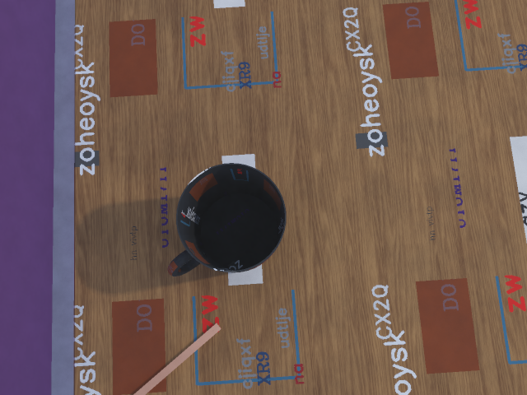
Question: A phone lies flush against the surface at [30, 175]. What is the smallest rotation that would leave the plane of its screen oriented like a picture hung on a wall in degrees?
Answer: 0°

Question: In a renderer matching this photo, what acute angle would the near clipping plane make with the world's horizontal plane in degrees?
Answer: 10°

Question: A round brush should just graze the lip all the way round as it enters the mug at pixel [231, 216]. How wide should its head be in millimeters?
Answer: 93 mm

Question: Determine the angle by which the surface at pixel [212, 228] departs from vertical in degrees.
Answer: 90°

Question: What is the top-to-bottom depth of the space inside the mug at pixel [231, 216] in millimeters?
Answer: 122 mm

